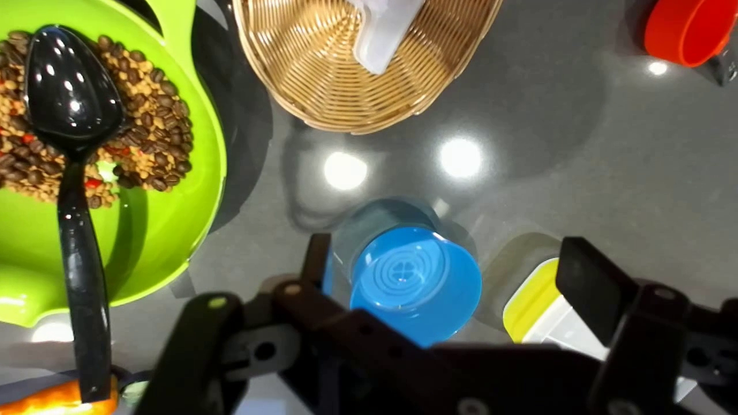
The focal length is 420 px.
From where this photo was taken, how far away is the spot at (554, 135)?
38.3cm
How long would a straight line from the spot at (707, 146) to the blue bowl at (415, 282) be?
32.4cm
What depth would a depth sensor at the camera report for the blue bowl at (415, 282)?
41.7cm
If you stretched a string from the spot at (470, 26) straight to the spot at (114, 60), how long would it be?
23.5cm
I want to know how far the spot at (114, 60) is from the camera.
27.1cm
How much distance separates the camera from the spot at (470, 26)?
28.8cm
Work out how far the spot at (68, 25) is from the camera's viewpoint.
25.3cm
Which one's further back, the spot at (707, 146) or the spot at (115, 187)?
The spot at (707, 146)
